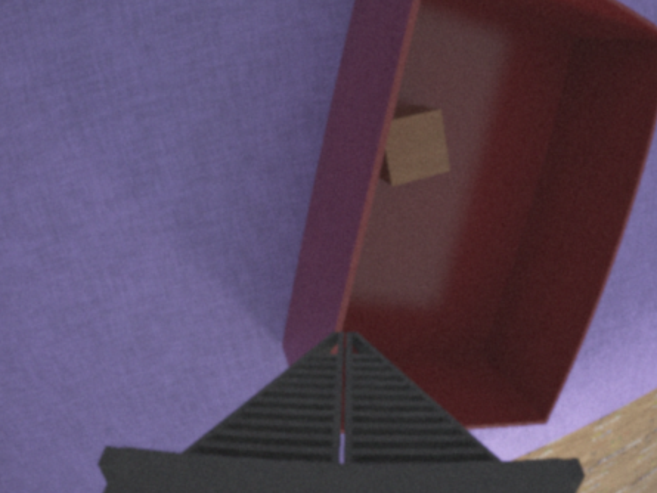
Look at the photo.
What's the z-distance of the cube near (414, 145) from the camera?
approximately 254 mm
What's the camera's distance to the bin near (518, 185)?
approximately 317 mm
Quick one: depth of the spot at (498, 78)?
approximately 288 mm
